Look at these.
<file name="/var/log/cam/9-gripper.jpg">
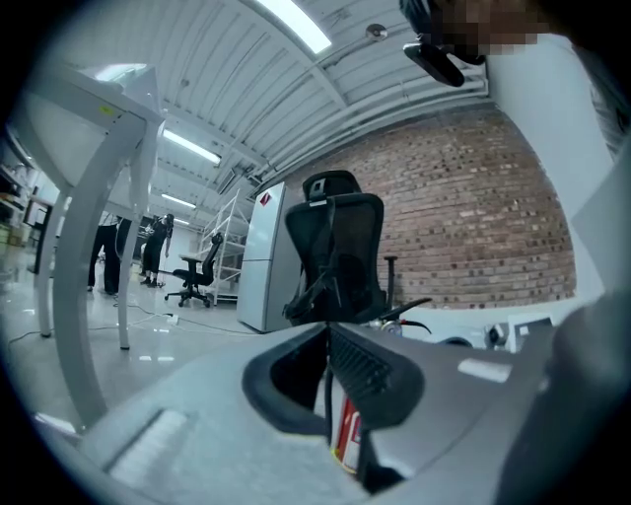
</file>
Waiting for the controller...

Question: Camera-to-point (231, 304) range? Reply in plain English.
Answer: 2.2 metres, roughly.

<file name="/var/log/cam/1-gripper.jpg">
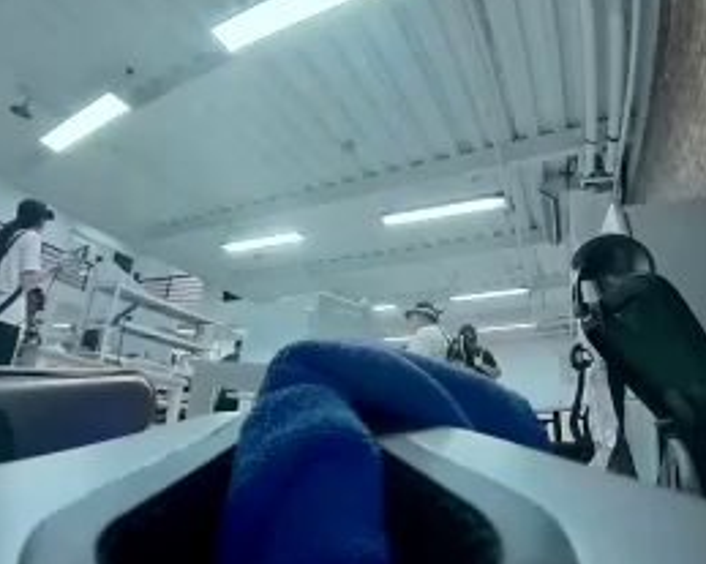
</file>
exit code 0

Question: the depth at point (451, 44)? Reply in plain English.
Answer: Somewhere near 2.5 metres.

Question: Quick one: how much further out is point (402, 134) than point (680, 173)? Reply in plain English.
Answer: Point (402, 134) is farther by 1.4 metres.

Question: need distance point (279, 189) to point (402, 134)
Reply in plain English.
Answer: That's roughly 1.6 metres.

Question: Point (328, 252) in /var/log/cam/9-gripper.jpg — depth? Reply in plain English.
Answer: 0.6 metres, roughly.

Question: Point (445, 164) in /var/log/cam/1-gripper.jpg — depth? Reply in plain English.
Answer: The camera is 3.8 metres from point (445, 164) in /var/log/cam/1-gripper.jpg.

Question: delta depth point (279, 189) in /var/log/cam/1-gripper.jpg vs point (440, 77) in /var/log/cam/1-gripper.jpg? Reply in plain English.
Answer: 1.6 metres behind.

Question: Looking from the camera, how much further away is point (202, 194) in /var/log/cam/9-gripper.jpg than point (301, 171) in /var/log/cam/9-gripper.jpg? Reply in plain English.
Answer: About 1.3 metres.

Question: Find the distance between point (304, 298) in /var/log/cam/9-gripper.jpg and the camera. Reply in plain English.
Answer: Looks like 0.6 metres.

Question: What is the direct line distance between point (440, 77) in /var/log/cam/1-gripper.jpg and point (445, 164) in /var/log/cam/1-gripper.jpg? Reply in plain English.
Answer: 1.1 metres or so.

